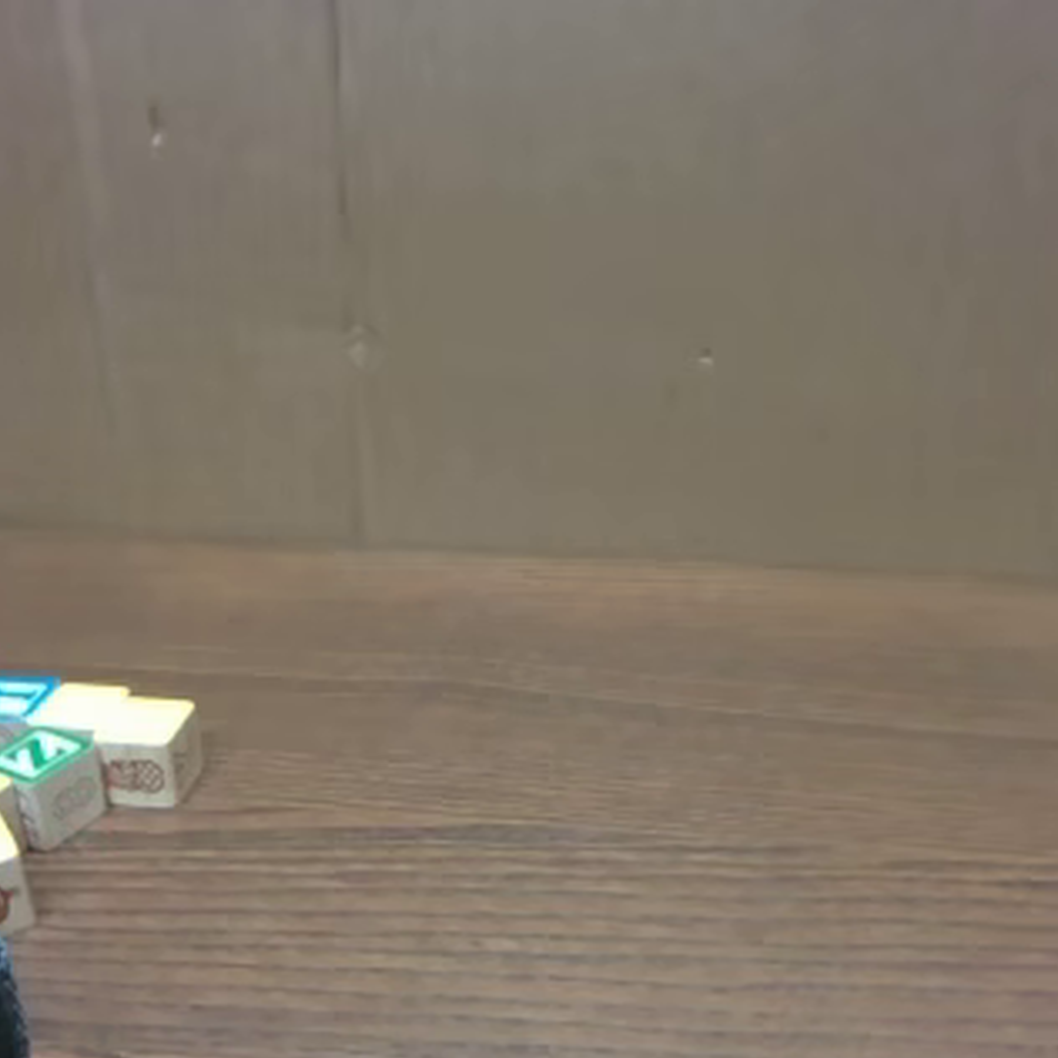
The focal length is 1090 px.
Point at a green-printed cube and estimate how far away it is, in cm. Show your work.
Position in the image: (55, 768)
Edges: (28, 731), (79, 829)
Size in the image = sqrt((79 - 28)^2 + (829 - 731)^2) = 110 px
Real size: about 4.1 cm
Depth = focal length * real size / size in the image = 1090 * 4.1 / 110 = 40.6 cm
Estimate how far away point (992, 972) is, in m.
0.347
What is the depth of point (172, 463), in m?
0.647
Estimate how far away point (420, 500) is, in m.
0.639
